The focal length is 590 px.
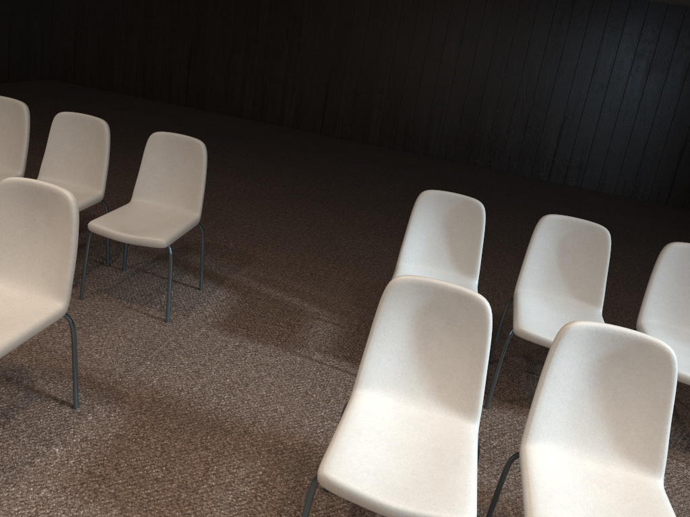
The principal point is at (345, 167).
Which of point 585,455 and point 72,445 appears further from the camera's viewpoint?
point 72,445

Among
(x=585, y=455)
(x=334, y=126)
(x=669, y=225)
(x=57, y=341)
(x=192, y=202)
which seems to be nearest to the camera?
(x=585, y=455)

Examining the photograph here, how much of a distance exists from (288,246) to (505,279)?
1.64 metres

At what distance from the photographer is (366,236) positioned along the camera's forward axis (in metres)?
4.83

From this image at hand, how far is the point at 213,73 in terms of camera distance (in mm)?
8705

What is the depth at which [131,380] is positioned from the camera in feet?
8.62

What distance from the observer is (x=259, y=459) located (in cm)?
229

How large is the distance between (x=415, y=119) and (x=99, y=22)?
5.00 metres

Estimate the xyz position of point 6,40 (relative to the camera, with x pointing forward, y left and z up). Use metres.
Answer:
(8.34, 4.78, 1.79)

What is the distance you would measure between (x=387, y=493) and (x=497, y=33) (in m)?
6.88

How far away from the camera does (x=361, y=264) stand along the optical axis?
4269 millimetres

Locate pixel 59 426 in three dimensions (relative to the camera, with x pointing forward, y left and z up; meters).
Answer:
(2.29, 1.11, -1.01)

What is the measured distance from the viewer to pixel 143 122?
24.6 ft

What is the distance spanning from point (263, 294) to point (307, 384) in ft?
2.91

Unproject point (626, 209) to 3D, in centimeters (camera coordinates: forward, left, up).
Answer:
(714, -340, -50)

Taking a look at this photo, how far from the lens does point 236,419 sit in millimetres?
2489

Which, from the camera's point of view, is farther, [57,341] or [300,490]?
[57,341]

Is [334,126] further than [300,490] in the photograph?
Yes

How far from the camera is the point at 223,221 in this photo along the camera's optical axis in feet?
15.3

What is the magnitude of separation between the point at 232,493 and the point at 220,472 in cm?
11

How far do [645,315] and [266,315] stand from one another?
6.52 feet

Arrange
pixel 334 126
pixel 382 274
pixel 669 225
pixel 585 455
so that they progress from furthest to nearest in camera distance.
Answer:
1. pixel 334 126
2. pixel 669 225
3. pixel 382 274
4. pixel 585 455

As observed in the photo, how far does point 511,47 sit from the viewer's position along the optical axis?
770 centimetres
